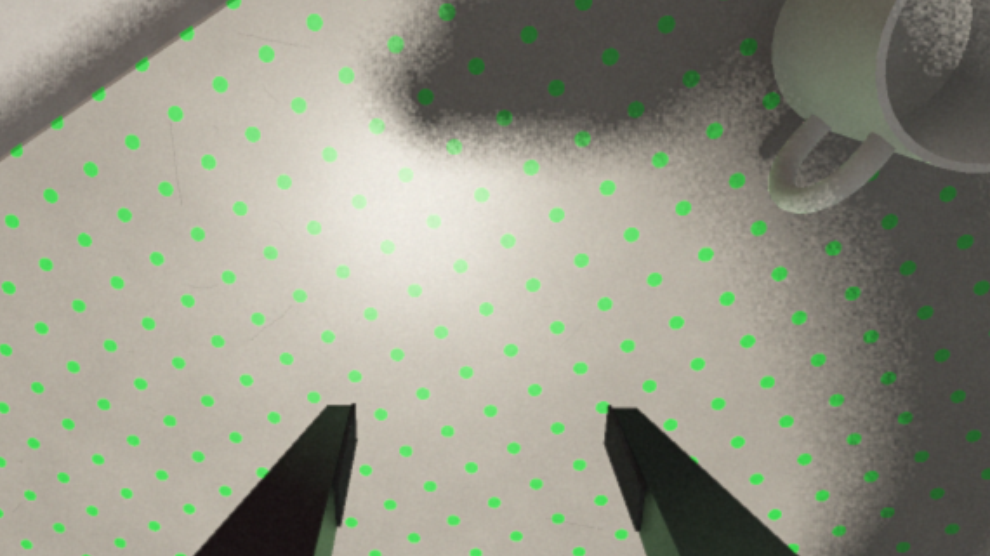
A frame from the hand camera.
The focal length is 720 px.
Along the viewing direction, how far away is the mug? Approximately 300 mm.
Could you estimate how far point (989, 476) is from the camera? Approximately 376 mm.
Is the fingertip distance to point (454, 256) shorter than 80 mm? No.
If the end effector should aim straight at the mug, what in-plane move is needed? Right 204 mm and up 82 mm.
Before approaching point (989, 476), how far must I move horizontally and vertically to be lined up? Right 276 mm and down 131 mm.
